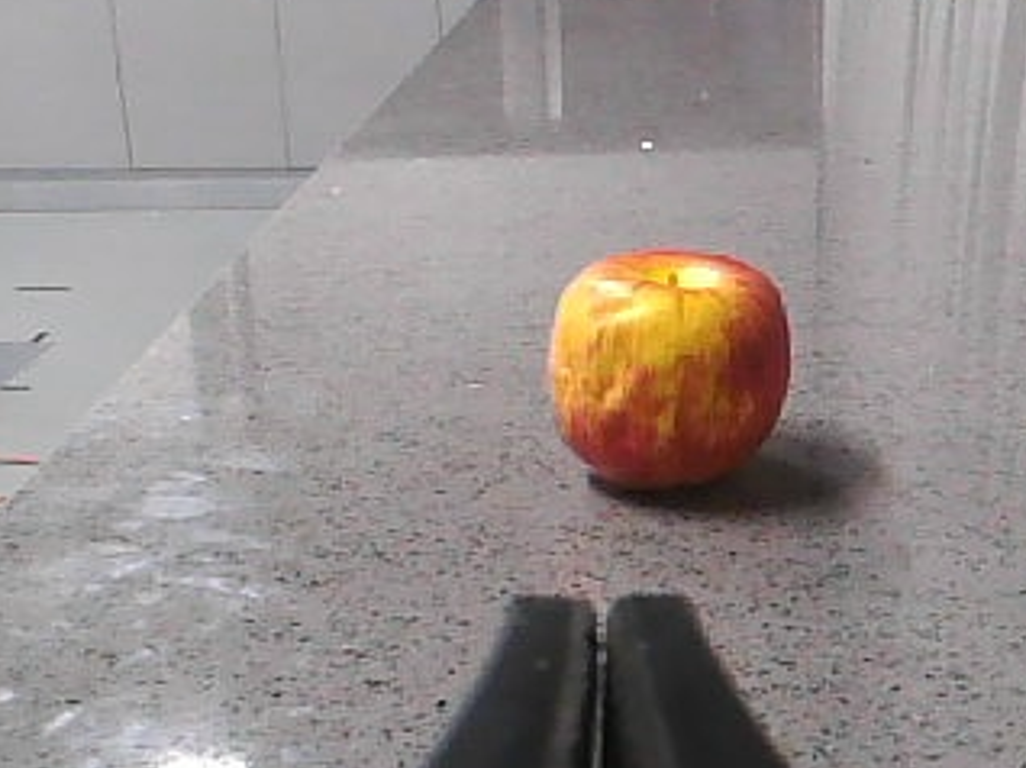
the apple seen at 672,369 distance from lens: 437 millimetres
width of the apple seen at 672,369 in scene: 69 millimetres
